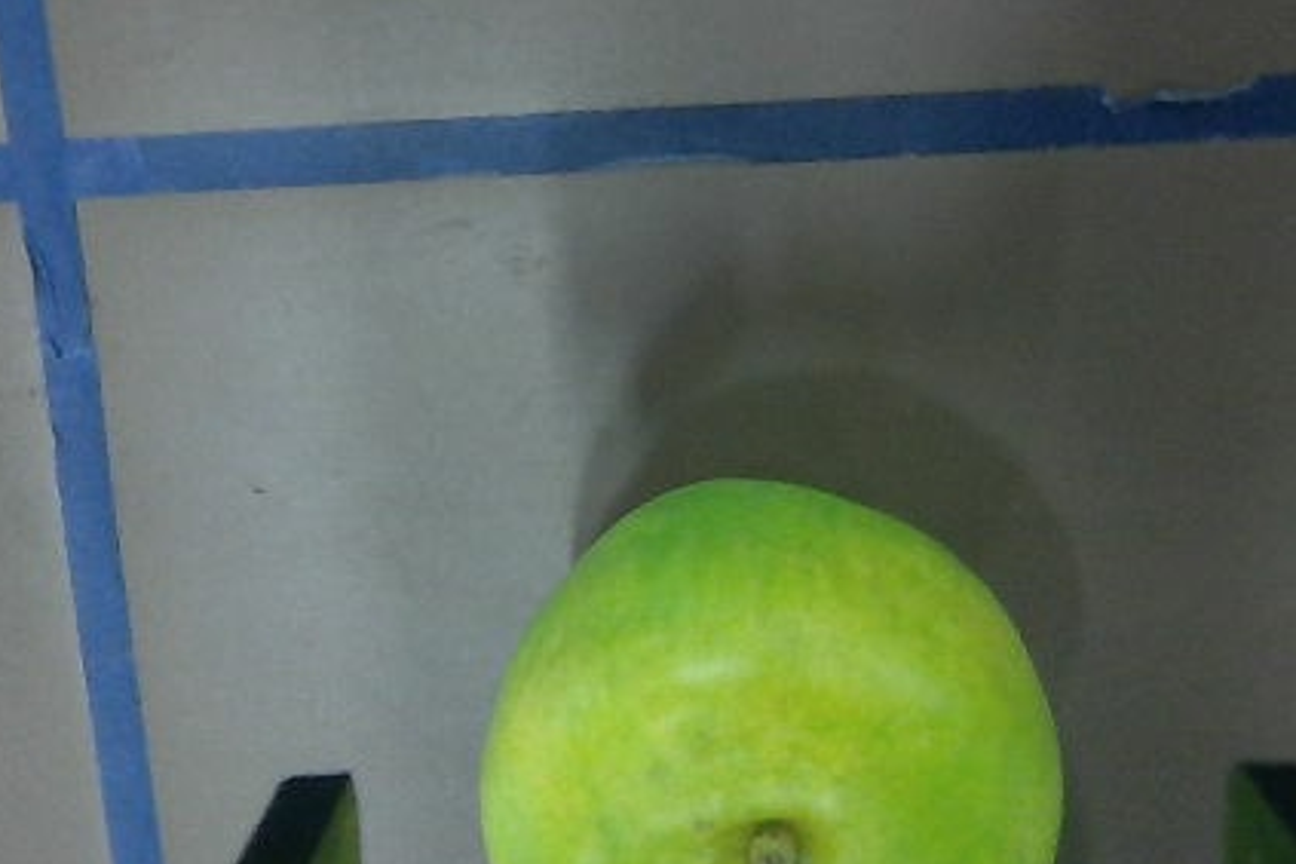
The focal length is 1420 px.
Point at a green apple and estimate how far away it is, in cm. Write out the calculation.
Position in the image: (770, 767)
Endpoints: (485, 750), (1058, 750)
Size in the image = 1058 - 485 = 573 px
True size ≈ 7.9 cm
Depth = focal length * true size / size in the image = 1420 * 7.9 / 573 = 19.6 cm
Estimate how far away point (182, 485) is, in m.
0.248
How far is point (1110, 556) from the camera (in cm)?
23.6
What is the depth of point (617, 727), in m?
0.184
